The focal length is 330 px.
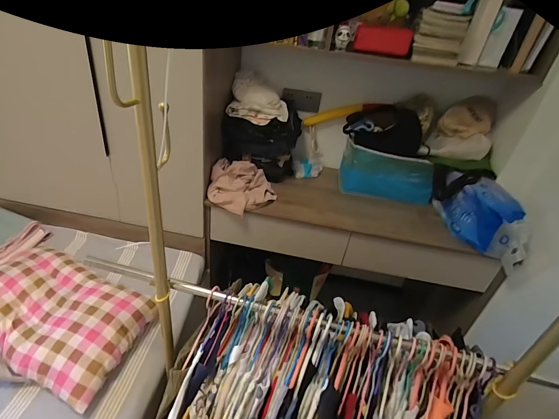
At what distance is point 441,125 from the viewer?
4.436 ft

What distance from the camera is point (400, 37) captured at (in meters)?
1.118

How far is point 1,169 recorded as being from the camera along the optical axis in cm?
135.4

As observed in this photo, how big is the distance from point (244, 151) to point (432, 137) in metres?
0.772

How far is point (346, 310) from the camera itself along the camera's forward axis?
0.972 m

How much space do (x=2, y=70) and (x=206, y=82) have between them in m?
0.886

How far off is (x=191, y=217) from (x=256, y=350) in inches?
25.21

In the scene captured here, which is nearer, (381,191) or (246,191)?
(246,191)

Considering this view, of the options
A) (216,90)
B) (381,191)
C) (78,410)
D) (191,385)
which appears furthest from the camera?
(381,191)

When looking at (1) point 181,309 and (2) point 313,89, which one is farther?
(2) point 313,89

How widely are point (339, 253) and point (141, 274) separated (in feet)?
2.549

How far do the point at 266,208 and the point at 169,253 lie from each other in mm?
466

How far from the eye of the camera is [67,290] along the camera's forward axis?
105.0 centimetres

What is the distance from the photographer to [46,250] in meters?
1.165

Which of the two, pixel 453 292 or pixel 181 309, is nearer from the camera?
pixel 181 309

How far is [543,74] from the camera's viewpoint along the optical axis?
1.131m

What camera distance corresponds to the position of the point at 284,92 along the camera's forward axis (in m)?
1.461

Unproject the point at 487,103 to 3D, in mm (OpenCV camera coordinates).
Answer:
(808, -412, 1334)

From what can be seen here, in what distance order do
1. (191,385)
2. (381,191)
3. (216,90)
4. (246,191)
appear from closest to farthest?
(191,385) < (216,90) < (246,191) < (381,191)

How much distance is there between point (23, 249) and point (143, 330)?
0.666m

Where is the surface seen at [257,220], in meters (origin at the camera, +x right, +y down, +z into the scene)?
(-0.089, 0.043, 1.308)

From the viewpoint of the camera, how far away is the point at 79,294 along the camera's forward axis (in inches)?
40.83

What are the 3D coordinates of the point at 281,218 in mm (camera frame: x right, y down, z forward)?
(5, 35, 1310)
